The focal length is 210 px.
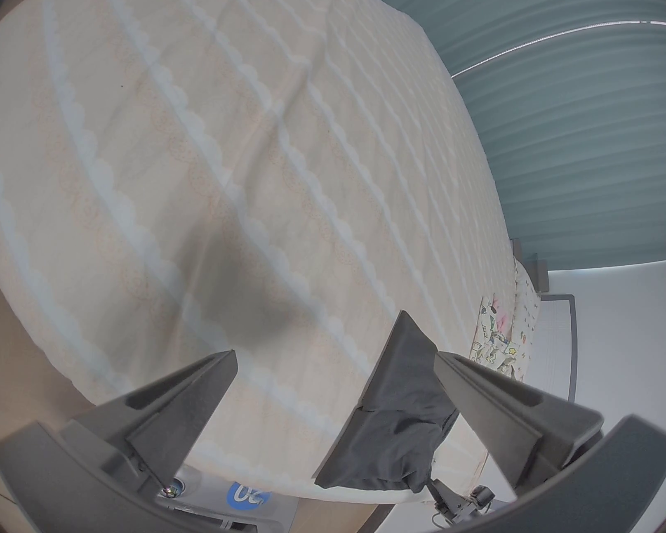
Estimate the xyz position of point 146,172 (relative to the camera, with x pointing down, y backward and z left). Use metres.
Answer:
(-0.060, -0.104, 0.123)

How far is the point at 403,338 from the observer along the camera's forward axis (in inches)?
10.09

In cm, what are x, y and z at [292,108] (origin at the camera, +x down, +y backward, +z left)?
(-15.3, -17.6, 4.0)

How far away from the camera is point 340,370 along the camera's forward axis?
8.04 inches

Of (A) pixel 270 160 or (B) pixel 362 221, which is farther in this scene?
(B) pixel 362 221

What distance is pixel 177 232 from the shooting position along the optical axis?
4.73 inches

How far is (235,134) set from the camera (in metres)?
0.142

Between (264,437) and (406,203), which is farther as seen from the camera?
(406,203)

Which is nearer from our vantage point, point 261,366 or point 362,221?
point 261,366

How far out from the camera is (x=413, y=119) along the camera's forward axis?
338 millimetres

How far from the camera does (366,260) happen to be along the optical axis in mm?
233

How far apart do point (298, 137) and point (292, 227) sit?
0.088m

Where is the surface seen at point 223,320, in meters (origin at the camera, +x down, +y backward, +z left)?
(0.039, -0.139, 0.076)

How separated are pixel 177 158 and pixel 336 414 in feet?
0.871

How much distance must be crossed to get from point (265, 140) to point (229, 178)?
0.161 feet

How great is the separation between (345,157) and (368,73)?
0.197 m

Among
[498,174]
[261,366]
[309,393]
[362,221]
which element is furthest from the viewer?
[498,174]

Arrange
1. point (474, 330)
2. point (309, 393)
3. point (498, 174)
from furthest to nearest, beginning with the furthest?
point (498, 174), point (474, 330), point (309, 393)

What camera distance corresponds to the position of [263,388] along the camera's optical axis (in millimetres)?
154

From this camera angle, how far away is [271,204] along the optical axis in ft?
0.538

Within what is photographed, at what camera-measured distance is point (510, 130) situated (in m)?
0.939

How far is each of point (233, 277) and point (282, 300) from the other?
0.043 m

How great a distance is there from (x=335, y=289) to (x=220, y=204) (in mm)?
124
